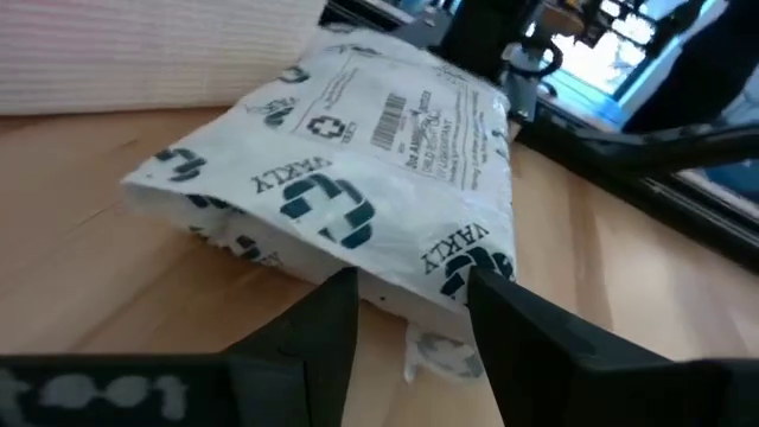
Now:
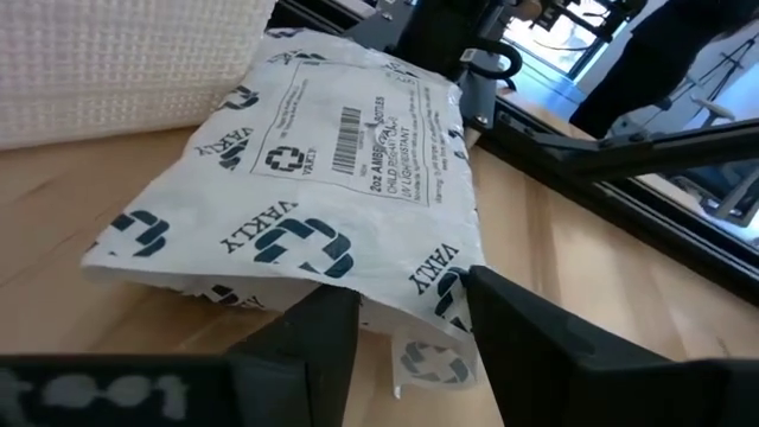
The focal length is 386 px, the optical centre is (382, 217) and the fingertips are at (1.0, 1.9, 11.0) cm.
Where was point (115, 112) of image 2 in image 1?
[190, 82]
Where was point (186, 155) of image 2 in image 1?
[234, 112]
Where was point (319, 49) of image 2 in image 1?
[374, 45]
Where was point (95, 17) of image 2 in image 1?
out of view
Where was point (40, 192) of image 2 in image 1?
[126, 148]
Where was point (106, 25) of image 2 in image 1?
[187, 1]
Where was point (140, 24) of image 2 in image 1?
[215, 2]
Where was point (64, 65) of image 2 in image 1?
[153, 36]
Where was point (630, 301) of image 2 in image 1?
[684, 303]
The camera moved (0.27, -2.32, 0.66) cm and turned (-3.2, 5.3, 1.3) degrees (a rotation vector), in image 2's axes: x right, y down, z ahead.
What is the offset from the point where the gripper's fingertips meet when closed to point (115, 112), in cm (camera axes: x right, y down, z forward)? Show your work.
In image 1: (190, 82)
Lens distortion: small
Without the rotation = (190, 82) rotated by (3.2, -5.3, -1.3) degrees = (135, 54)
Disparity in y = 54 - 112 = -58 px
Pixels from centre = 54 - 217 = -163 px
Depth = (focal length * move down - pixels from centre * move ahead) / disparity = (386 * (-2.32) - (-163) * 0.66) / (-58) = (-895.52 - (-107.58)) / (-58) = -787.94 / (-58) = 13.6 cm
Right of the camera ~ -9.6 cm
Down from the camera ~ -3.8 cm
Offset = (right, down, depth) - fingertips = (-9.6, -3.8, 13.6) - (1.0, 1.9, 11.0) = (-10.6, -5.7, 2.6) cm
Between the fingers? no
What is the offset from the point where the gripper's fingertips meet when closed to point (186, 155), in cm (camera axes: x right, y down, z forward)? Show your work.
In image 1: (234, 112)
Lens distortion: small
Without the rotation = (234, 112) rotated by (3.2, -5.3, -1.3) degrees = (186, 88)
Disparity in y = 88 - 155 = -67 px
Pixels from centre = 88 - 217 = -129 px
Depth = (focal length * move down - pixels from centre * move ahead) / disparity = (386 * (-2.32) - (-129) * 0.66) / (-67) = (-895.52 - (-85.14)) / (-67) = -810.38 / (-67) = 12.1 cm
Right of the camera = (x - centre x) * depth / focal length = (186 - 382) * 12.1 / 386 = -6.1 cm
Down from the camera = (y - centre y) * depth / focal length = (155 - 217) * 12.1 / 386 = -1.9 cm
Offset = (right, down, depth) - fingertips = (-6.1, -1.9, 12.1) - (1.0, 1.9, 11.0) = (-7.1, -3.8, 1.1) cm
Between the fingers? no
